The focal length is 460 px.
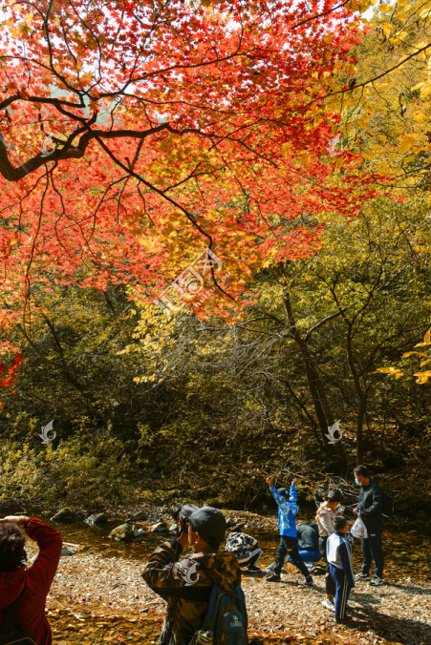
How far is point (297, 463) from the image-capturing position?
1025cm

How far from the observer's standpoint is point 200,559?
2.26 metres

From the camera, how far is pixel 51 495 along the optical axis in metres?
10.4

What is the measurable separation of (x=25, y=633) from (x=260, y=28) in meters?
5.80

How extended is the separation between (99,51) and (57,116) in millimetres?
1402

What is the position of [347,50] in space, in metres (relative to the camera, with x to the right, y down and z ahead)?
(1.64, -3.40, 5.59)

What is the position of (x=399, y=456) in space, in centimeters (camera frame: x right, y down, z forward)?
(482, 348, 1269)

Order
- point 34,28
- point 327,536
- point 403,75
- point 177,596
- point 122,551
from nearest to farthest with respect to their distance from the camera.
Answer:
point 177,596
point 34,28
point 327,536
point 122,551
point 403,75

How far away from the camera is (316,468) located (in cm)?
1153

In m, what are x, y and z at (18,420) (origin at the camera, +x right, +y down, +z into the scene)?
(-5.33, 2.63, 12.46)

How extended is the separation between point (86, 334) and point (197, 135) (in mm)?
9265

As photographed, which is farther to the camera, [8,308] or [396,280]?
[8,308]

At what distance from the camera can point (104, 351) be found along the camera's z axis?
13.9 meters

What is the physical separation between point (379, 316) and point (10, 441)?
10.1 m

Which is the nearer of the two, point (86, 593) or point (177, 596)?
point (177, 596)

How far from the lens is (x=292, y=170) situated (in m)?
7.80

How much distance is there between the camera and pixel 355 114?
1325 centimetres

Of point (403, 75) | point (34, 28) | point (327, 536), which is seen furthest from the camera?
point (403, 75)

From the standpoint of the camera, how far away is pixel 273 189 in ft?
27.9

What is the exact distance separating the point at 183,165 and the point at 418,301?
5938 mm

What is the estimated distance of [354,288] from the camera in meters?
9.45

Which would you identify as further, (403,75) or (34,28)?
(403,75)

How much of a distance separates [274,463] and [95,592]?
6.16 meters
